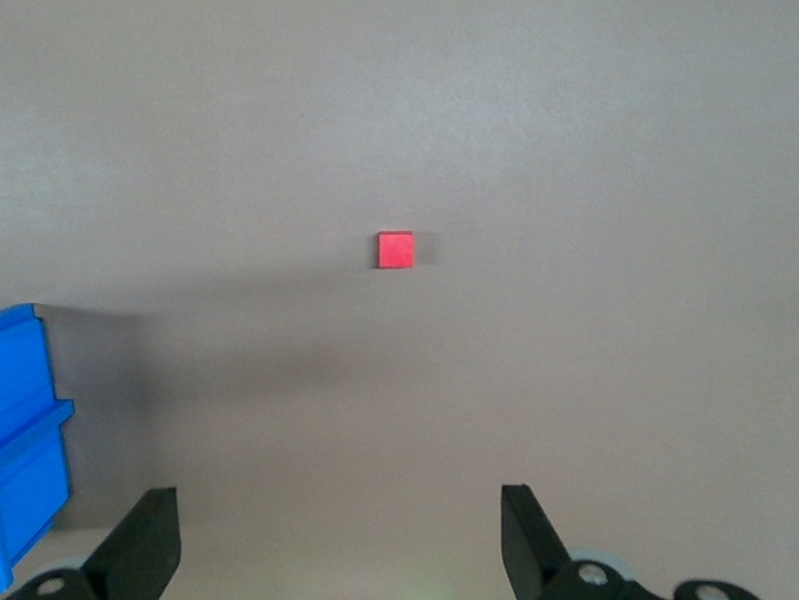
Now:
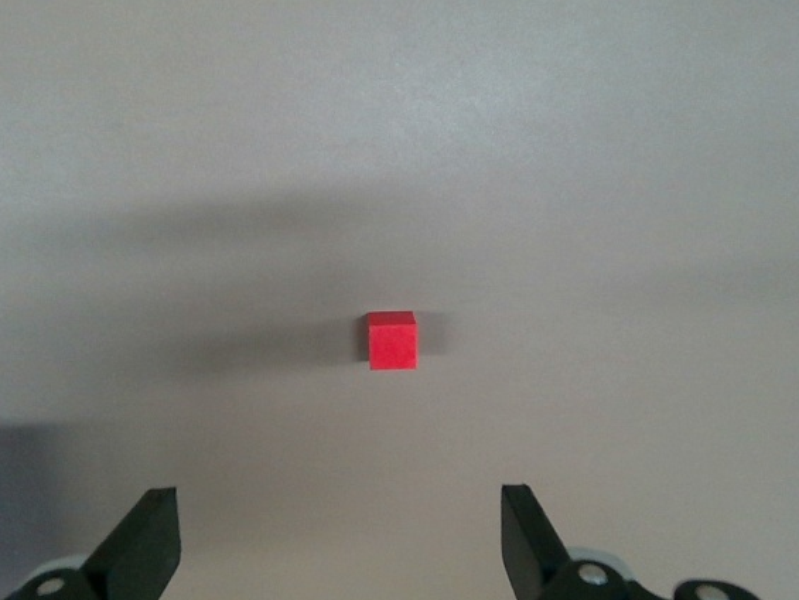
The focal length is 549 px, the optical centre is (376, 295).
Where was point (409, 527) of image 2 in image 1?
[408, 402]
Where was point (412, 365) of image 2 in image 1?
[411, 265]
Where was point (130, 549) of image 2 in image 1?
on the gripper
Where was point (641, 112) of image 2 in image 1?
[573, 87]
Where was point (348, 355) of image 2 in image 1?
[364, 264]
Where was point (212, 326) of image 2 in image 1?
[267, 240]
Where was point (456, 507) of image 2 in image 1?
[444, 387]
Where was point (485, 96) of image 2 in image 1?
[462, 76]
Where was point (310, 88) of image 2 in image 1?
[340, 70]
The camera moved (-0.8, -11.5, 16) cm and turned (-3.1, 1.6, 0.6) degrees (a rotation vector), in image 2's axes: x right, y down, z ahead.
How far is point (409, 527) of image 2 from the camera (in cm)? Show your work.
Match in image 1: (408, 402)
Lens distortion: small
With the camera's turn undone = (408, 402) rotated by (3.1, -1.6, -0.6) degrees = (393, 371)
Disparity in y = 371 - 527 = -156 px
Pixels from centre = 371 - 295 = 76 px
Depth = (focal length * move down - pixels from centre * move ahead) / disparity = (549 * (-11.5) - 76 * 16) / (-156) = (-6313.5 - 1216) / (-156) = -7529.5 / (-156) = 48.3 cm
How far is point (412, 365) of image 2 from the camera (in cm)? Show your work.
Match in image 1: (411, 265)
Lens distortion: small
With the camera's turn undone = (411, 265) rotated by (3.1, -1.6, -0.6) degrees = (395, 235)
Disparity in y = 235 - 365 = -130 px
Pixels from centre = 235 - 295 = -60 px
Depth = (focal length * move down - pixels from centre * move ahead) / disparity = (549 * (-11.5) - (-60) * 16) / (-130) = (-6313.5 - (-960)) / (-130) = -5353.5 / (-130) = 41.2 cm
